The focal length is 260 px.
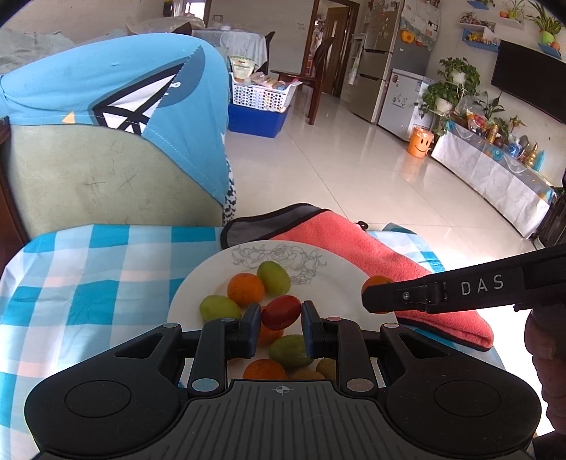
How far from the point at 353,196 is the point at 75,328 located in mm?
1174

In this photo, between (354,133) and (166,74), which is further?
(354,133)

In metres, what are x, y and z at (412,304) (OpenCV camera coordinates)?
(0.074, 0.035, 0.137)

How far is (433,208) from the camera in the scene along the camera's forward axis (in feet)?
4.210

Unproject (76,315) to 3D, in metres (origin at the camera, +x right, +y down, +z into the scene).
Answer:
(-0.203, 0.070, 0.193)

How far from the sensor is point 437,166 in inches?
78.80

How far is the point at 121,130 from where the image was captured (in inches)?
8.92

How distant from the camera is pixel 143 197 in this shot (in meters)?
0.287

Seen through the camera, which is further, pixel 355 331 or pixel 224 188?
pixel 224 188

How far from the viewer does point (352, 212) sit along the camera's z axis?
106.4 centimetres

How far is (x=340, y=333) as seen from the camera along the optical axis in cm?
9.3

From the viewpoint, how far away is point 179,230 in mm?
312

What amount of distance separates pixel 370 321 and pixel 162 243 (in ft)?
0.804

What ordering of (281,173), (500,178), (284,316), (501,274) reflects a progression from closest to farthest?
(501,274) → (284,316) → (281,173) → (500,178)

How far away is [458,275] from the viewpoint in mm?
99

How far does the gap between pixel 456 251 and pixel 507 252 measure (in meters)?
0.530

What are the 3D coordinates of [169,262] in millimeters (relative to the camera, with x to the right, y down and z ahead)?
(-128, 20, 275)

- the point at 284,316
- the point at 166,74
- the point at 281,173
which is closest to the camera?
the point at 284,316

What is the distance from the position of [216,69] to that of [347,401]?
11.75 inches

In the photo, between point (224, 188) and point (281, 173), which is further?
point (281, 173)

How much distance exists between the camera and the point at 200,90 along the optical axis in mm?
232

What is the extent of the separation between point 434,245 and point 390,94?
218.7 centimetres

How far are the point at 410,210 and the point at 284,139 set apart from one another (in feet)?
3.055
